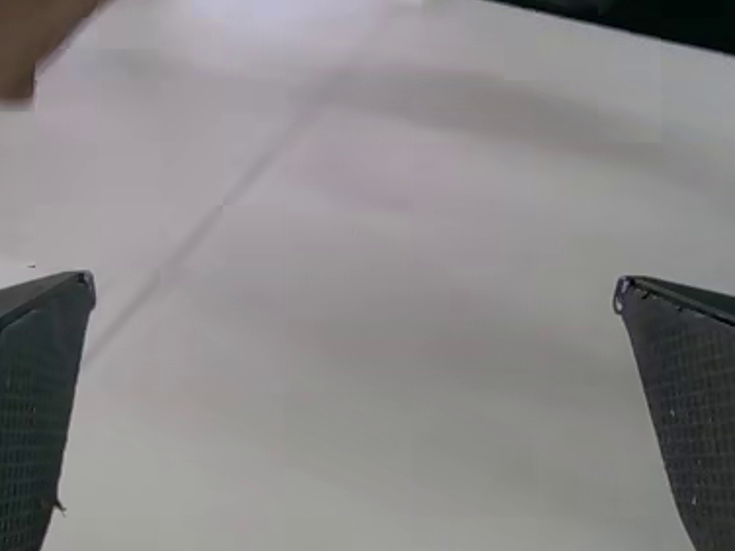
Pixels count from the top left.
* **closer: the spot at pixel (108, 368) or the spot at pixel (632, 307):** The spot at pixel (632, 307)
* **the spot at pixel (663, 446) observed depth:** 10.0 centimetres
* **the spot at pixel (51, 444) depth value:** 8.5 centimetres
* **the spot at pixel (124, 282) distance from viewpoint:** 40.8 centimetres
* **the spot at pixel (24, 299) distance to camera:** 8.0 centimetres
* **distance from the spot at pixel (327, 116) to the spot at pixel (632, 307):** 44.9 centimetres
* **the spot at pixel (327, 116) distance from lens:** 53.6 centimetres
